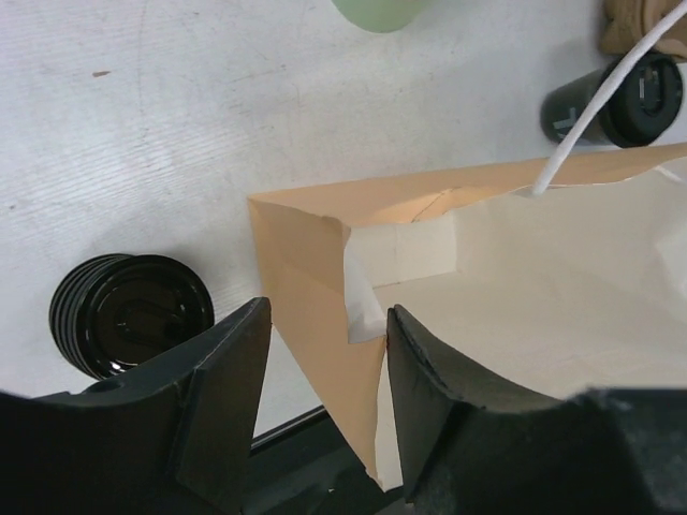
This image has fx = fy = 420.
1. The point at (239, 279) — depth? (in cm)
The depth is 38.5 centimeters.
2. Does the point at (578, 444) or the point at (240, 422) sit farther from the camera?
It would be the point at (240, 422).
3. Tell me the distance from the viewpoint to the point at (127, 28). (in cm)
Somewhere near 33.1 centimeters.
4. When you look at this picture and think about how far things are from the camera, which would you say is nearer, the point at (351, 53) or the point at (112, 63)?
Closer: the point at (112, 63)
